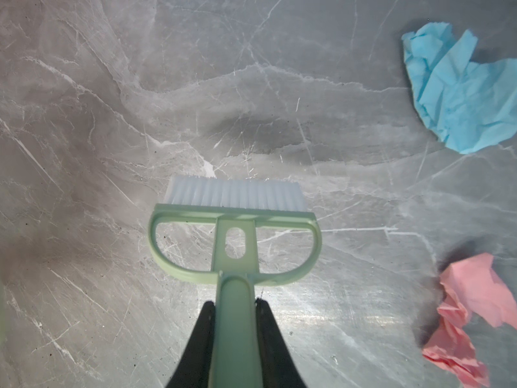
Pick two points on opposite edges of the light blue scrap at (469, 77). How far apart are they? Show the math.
Real size ≈ 7.2 cm
Edge pixels: (460, 37), (485, 147)
Apparent size = √((485 − 460)² + (147 − 37)²) = 113 px
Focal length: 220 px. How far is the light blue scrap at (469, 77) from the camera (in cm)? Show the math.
Distance = focal length × real size / apparent size = 220 × 7.2 / 113 = 14.0 cm
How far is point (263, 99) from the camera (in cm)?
20.9
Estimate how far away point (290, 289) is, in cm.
20.8
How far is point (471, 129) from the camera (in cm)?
15.4
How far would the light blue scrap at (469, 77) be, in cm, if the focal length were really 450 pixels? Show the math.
Distance = focal length × real size / apparent size = 450 × 7.2 / 113 = 28.7 cm
